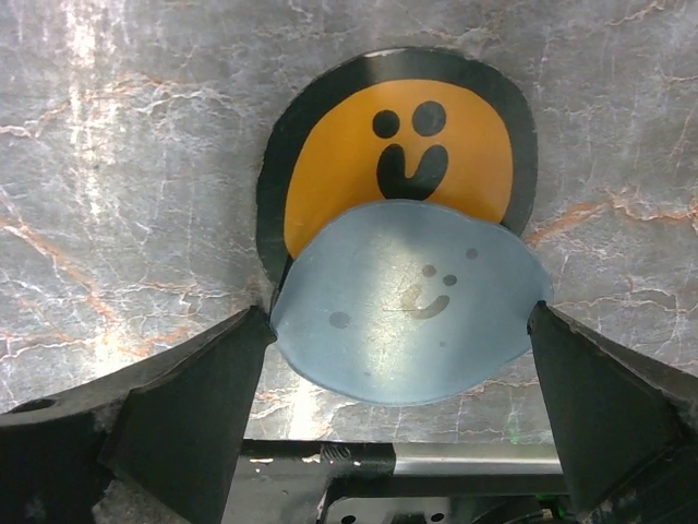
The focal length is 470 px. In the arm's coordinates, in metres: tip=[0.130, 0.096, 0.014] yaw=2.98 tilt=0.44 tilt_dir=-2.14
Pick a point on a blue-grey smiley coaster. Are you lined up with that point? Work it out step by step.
Blue-grey smiley coaster: at (416, 284)
Going straight down, the gripper lands at: (395, 311)
Error right in the image ≈ 0.007 m
Error up in the image ≈ 0.009 m
Image right, in the arm's axes = (cos(yaw), sin(yaw)) = (cos(2.98), sin(2.98)) = (-0.987, 0.161)
Image up, in the arm's axes = (-sin(yaw), cos(yaw)) = (-0.161, -0.987)
Move = error right × image right + error up × image up = 0.007 × (-0.987, 0.161) + 0.009 × (-0.161, -0.987) = (-0.008, -0.008) m
New position = tip + move = (0.130, 0.096) + (-0.008, -0.008) = (0.122, 0.088) m
Distance to move = √((-0.008)² + (-0.008)²) = 0.011 m
Lined up (within 0.02 m)? 0.011 < 0.02, so yes
